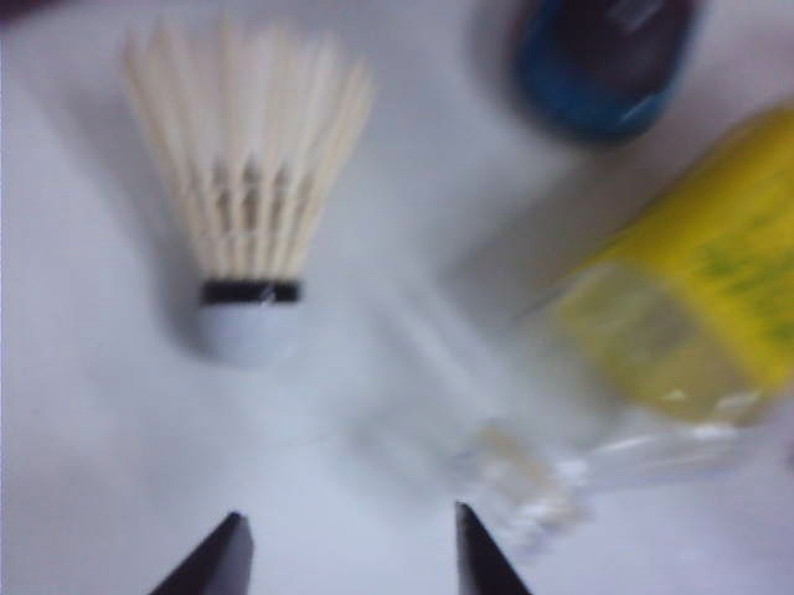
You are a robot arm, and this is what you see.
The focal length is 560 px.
The TCP, moving up or down in the tool frame to center on the bottle @ (658, 322), needs to go 8 millimeters up.
Horizontally, the bottle @ (658, 322) is offset from the gripper to the right.
In the gripper's forward direction, the gap from the tips to the bottle @ (658, 322) measures 53 millimeters.
